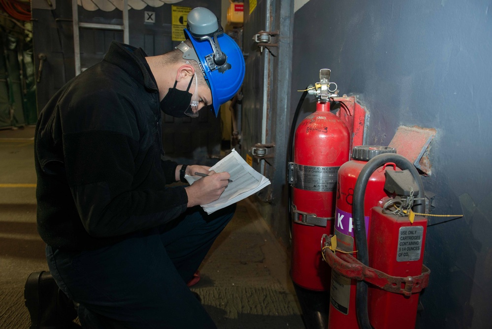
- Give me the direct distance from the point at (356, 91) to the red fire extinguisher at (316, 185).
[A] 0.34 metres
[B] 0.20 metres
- [A] 0.34 metres
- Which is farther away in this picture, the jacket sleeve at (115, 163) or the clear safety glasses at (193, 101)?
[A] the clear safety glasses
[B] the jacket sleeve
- [A] the clear safety glasses
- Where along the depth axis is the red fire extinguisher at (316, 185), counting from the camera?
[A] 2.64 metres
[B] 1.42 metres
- [B] 1.42 metres
